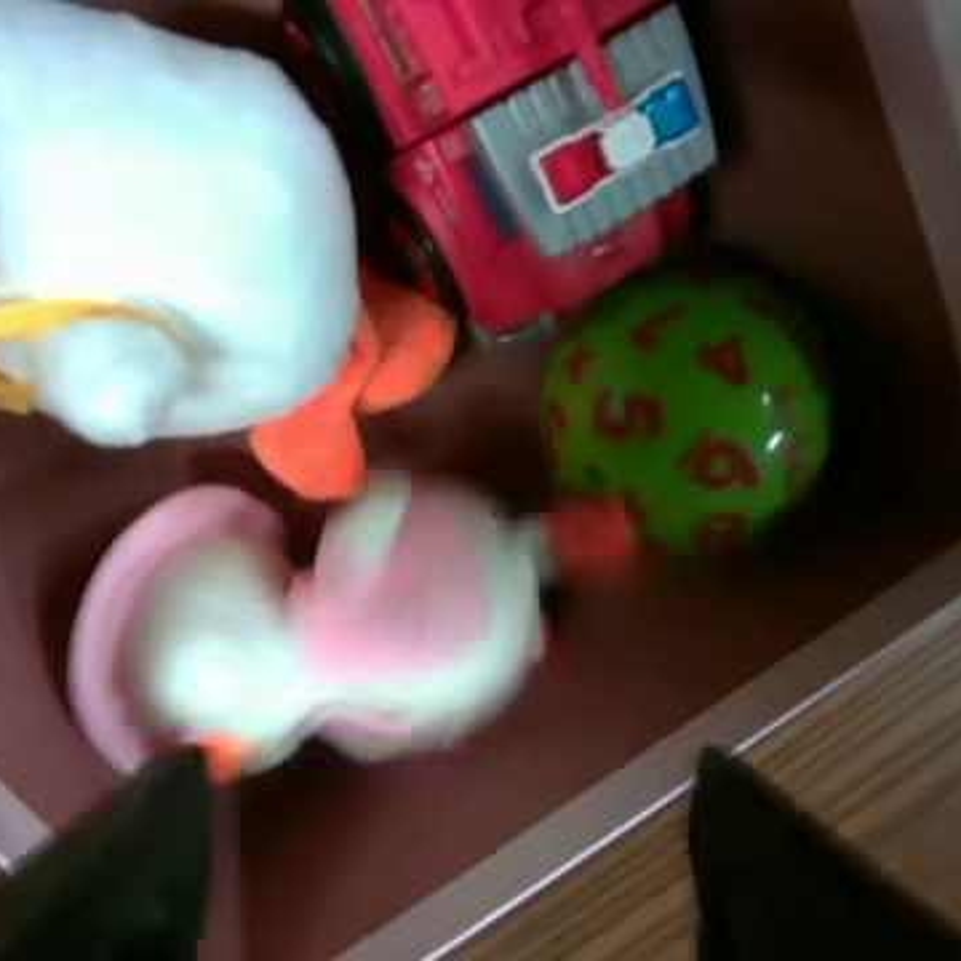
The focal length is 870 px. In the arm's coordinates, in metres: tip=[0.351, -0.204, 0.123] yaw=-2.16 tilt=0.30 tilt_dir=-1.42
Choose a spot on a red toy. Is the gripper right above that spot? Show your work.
Red toy: at (535, 102)
Where the gripper would land: (359, 538)
Gap right in the image ≈ 0.028 m
Gap up in the image ≈ 0.081 m
Image right, in the arm's axes = (cos(yaw), sin(yaw)) = (cos(-2.16), sin(-2.16)) = (-0.556, -0.831)
Image up, in the arm's axes = (-sin(yaw), cos(yaw)) = (0.831, -0.556)
Move = gap right × image right + gap up × image up = 0.028 × (-0.556, -0.831) + 0.081 × (0.831, -0.556) = (0.052, -0.068) m
Target = tip + move = (0.351, -0.204) + (0.052, -0.068) = (0.403, -0.272) m
Distance to move = √(0.052² + (-0.068)²) = 0.086 m
Lined up (within 0.02 m)? 0.086 ≥ 0.02, so no
